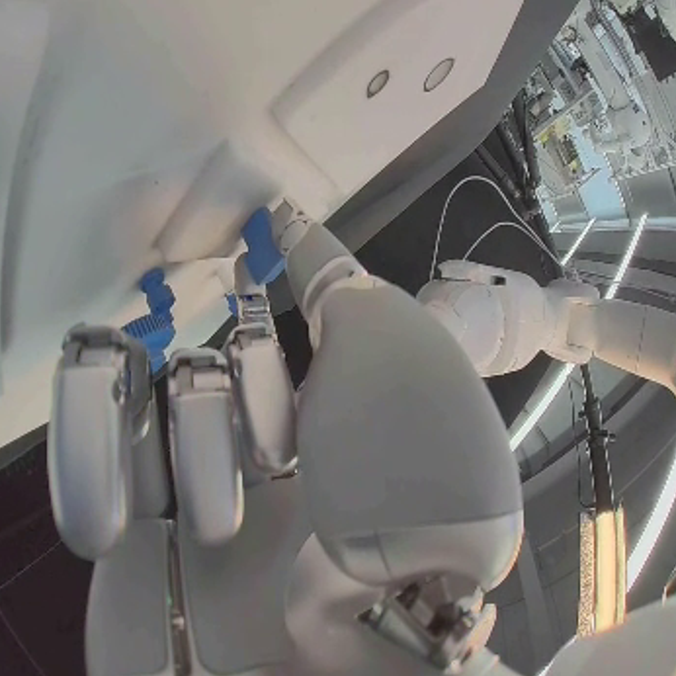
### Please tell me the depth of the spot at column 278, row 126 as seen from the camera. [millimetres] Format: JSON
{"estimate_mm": 90}

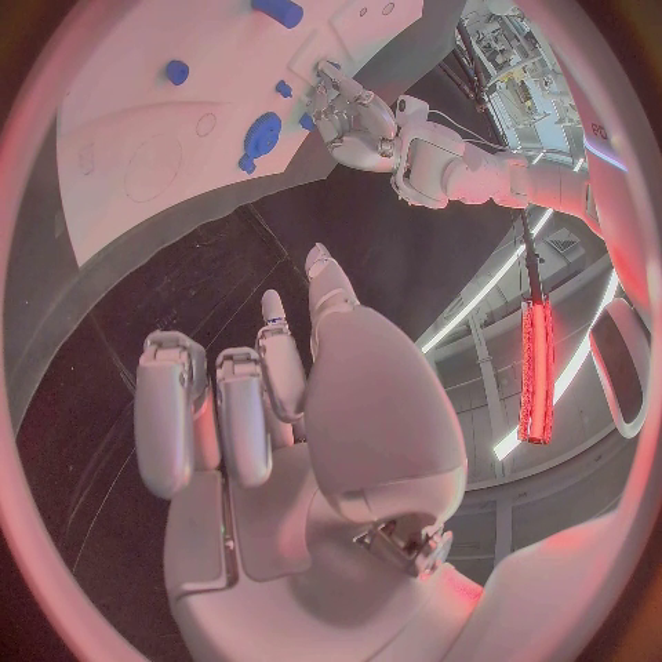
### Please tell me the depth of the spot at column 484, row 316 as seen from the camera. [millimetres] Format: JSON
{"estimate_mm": 2392}

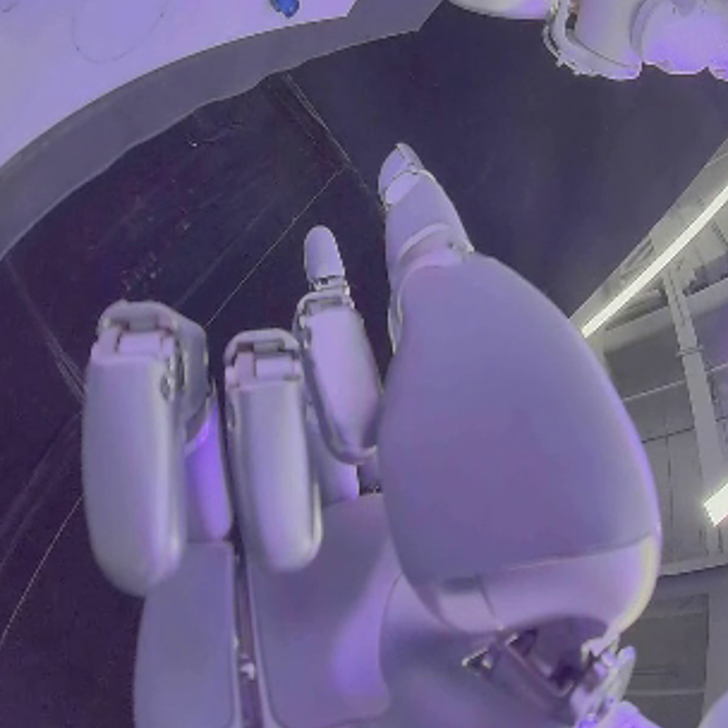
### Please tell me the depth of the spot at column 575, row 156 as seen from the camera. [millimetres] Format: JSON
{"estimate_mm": 866}

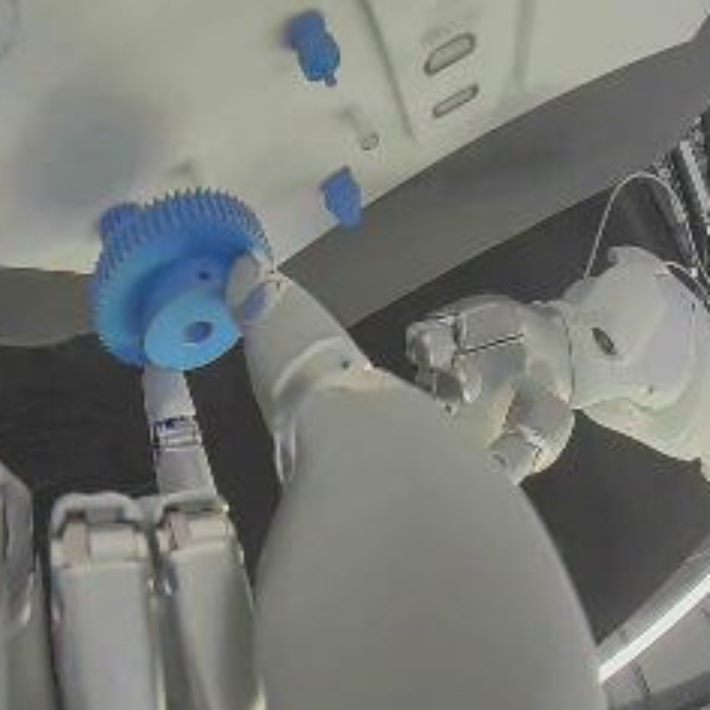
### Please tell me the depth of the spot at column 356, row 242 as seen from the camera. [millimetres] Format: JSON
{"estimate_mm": 371}

